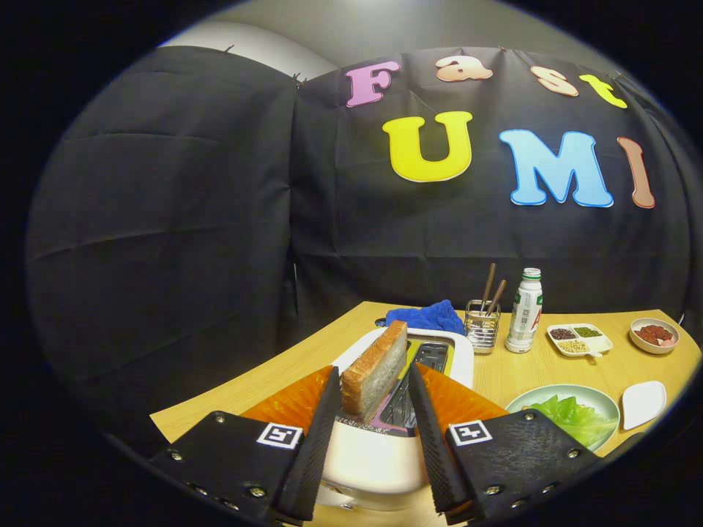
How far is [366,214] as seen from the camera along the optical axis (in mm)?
807

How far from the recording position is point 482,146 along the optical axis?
571mm

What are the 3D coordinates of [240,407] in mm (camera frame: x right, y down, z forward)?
(-195, 269, 298)

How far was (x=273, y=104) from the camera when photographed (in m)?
0.802

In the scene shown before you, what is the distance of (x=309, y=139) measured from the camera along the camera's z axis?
880 millimetres

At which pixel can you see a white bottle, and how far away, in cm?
[525,313], 36.9 cm

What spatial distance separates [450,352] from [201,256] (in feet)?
2.598

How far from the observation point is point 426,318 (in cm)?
50.6

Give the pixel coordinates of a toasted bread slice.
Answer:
(376, 366)

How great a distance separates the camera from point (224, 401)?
310mm

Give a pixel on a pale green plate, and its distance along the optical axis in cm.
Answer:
(529, 399), 22.1 cm

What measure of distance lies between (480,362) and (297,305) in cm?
83.4

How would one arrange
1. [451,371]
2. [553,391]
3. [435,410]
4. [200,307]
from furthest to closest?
[200,307]
[553,391]
[451,371]
[435,410]

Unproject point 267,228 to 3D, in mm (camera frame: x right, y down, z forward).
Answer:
(-335, -163, 905)

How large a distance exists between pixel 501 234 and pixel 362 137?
2.027 ft

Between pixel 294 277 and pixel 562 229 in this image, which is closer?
pixel 562 229

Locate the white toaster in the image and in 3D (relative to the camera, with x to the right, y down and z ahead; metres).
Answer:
(463, 360), at (0.098, 0.099, 0.180)

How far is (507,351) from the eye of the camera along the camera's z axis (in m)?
0.402

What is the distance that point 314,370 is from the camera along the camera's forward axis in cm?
42.4

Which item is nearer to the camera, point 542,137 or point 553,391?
point 553,391

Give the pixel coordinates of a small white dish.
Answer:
(644, 403)

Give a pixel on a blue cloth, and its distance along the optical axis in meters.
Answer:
[426, 317], 0.509 meters

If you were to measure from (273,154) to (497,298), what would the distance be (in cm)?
99.0
